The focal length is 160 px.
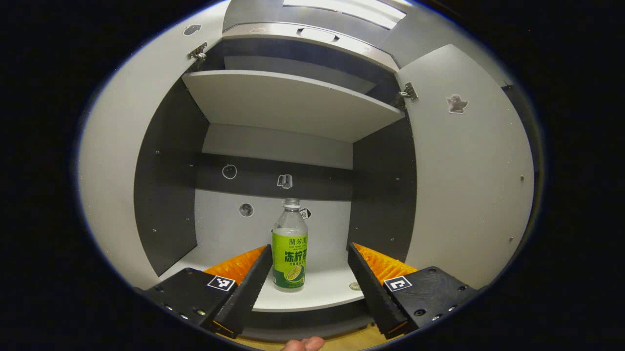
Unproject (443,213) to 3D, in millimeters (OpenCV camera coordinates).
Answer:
(217, 67, 182)

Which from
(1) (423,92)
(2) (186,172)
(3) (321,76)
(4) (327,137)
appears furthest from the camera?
(4) (327,137)

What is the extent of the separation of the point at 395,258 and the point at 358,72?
0.53 metres

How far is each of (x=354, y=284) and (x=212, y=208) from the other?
1.336ft

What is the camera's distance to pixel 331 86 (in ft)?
0.79

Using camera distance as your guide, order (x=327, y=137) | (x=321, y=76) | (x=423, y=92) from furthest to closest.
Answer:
(x=327, y=137) > (x=321, y=76) > (x=423, y=92)

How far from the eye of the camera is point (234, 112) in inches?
12.64

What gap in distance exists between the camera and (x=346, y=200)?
18.92 inches

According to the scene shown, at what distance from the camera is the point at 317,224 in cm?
44.6

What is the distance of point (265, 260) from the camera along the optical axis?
121 millimetres

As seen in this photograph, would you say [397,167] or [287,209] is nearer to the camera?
[287,209]

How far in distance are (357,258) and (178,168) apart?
0.35 metres

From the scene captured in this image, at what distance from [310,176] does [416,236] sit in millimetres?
326

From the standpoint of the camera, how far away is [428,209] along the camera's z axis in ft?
0.71

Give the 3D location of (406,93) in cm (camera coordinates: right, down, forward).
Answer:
(21.7, -21.9, 25.7)

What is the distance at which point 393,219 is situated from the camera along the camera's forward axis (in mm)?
302

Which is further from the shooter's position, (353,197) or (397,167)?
(353,197)

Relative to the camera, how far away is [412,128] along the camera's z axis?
0.26 meters

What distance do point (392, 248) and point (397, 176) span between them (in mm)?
184

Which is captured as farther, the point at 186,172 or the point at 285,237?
the point at 186,172

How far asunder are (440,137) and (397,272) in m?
0.26

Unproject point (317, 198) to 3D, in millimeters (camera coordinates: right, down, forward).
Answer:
(15, 68, 449)

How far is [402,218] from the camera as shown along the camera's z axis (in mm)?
276
